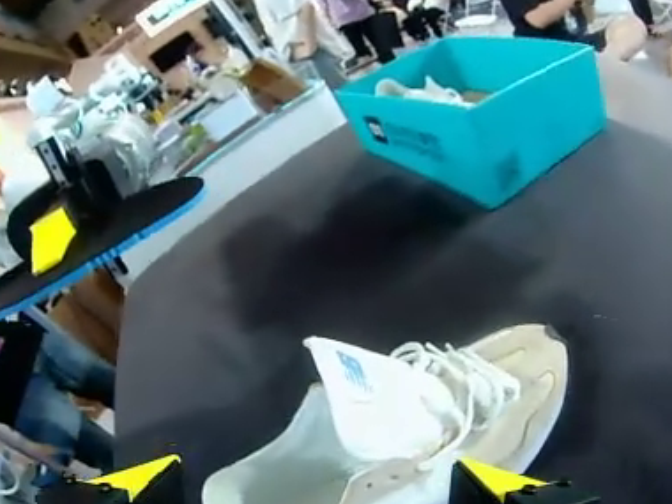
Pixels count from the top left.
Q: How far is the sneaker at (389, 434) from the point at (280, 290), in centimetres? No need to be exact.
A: 38
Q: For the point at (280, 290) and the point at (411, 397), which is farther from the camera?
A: point at (280, 290)
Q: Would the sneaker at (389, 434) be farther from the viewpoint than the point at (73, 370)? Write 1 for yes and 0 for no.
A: 0
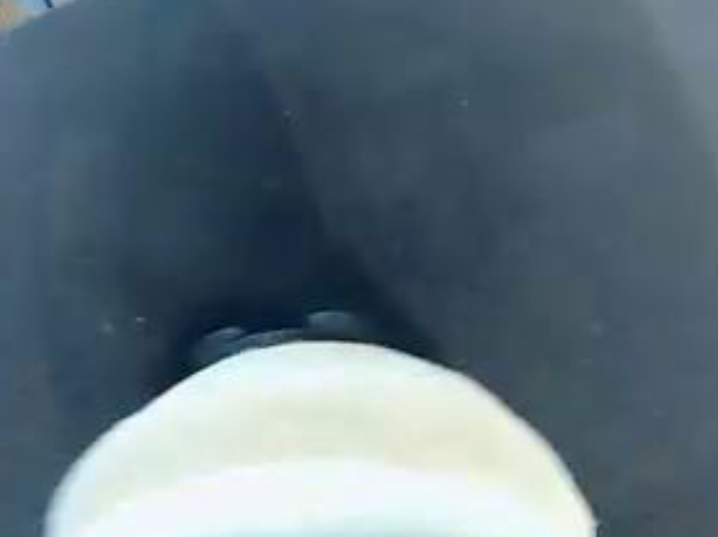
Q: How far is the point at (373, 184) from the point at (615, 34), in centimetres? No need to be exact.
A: 16
